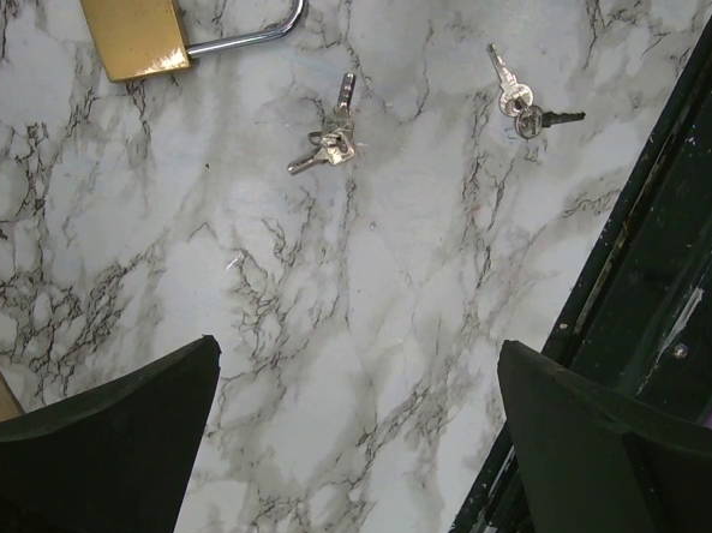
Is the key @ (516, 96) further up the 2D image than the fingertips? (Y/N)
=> Y
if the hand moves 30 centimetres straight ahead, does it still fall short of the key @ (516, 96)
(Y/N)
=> N
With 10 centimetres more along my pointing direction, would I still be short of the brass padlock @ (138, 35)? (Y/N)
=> Y
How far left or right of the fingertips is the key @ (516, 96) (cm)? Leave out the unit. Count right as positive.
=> +9.2
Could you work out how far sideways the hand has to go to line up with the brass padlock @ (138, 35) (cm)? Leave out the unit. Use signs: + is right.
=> -11.9
